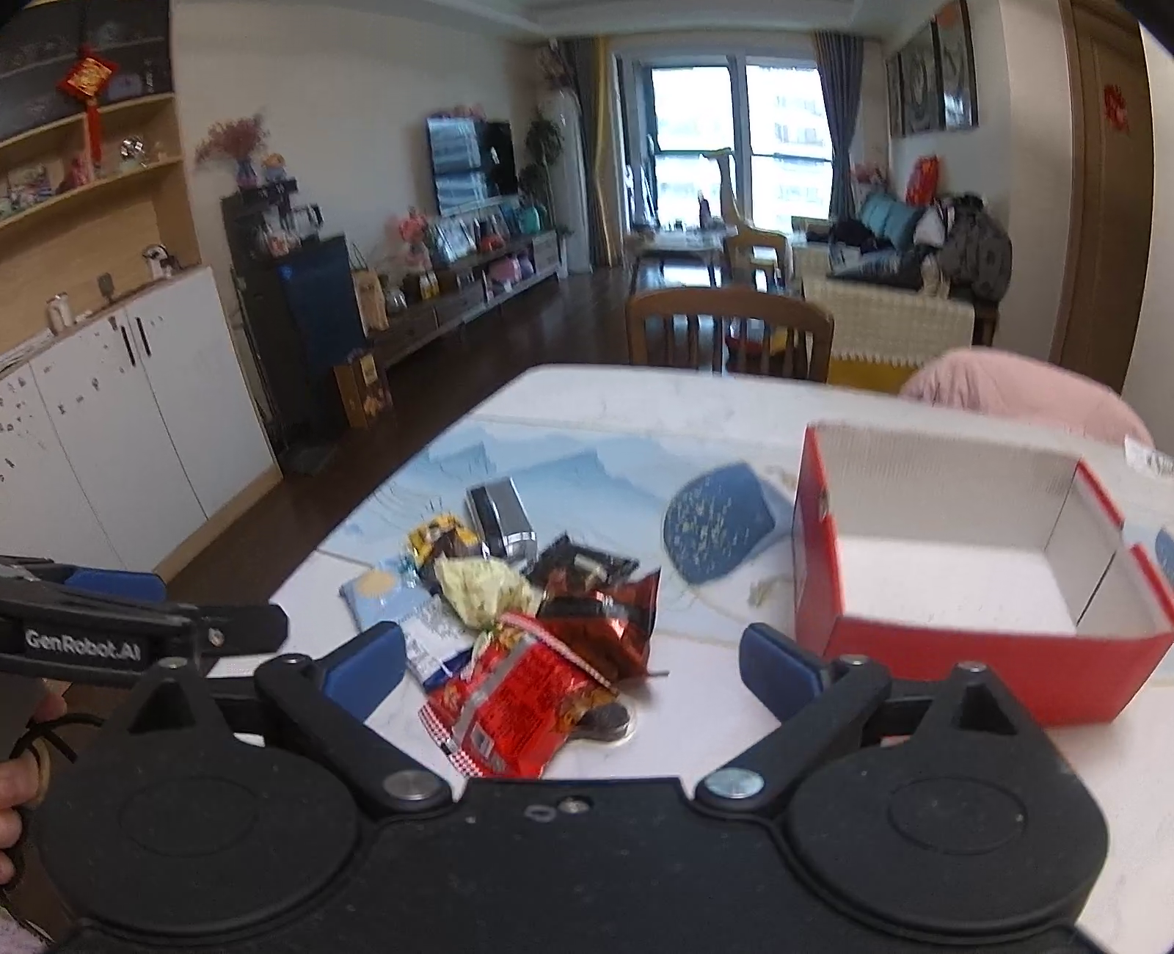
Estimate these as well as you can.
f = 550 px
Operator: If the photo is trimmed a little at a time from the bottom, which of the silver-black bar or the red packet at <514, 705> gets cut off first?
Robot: the red packet
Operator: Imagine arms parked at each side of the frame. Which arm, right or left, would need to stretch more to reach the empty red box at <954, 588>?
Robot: left
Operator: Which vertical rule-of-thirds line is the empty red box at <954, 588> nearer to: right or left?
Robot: right
